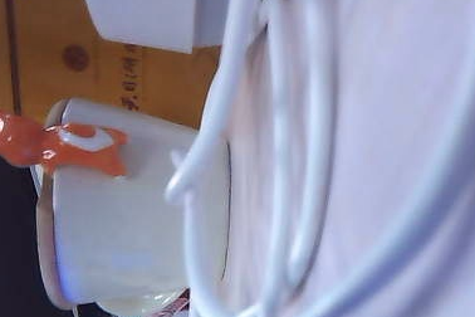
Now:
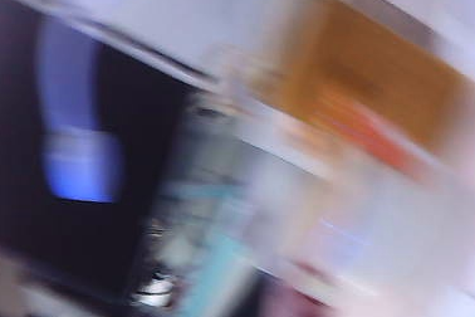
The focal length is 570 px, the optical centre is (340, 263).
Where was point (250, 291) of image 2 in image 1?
hidden
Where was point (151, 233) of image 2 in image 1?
hidden
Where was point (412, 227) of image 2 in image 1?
[174, 227]
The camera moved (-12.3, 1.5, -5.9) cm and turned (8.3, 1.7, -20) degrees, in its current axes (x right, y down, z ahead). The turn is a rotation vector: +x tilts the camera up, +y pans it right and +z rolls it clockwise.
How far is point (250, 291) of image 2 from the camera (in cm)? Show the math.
In image 1: hidden, so can't triangulate
Depth ≈ 75.4 cm
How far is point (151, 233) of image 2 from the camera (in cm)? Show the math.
In image 1: hidden, so can't triangulate
Depth ≈ 82.5 cm
